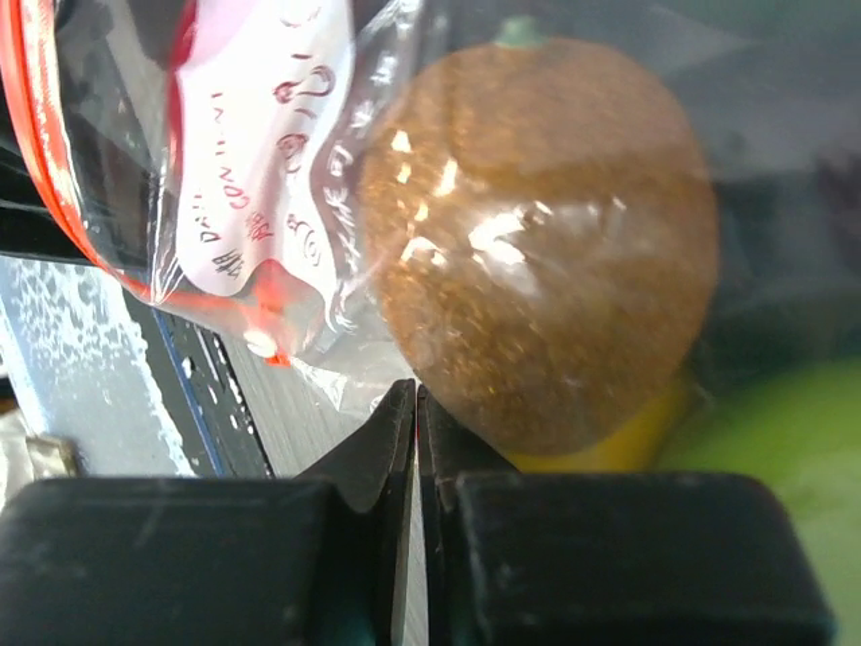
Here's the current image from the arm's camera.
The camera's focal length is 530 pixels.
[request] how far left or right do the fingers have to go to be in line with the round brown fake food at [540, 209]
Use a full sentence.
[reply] I need to move sideways to line up with the round brown fake food at [540, 209], and the move is 0.023 meters to the right.
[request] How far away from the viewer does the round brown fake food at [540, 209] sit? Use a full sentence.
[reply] The round brown fake food at [540, 209] sits 0.094 meters from the camera.
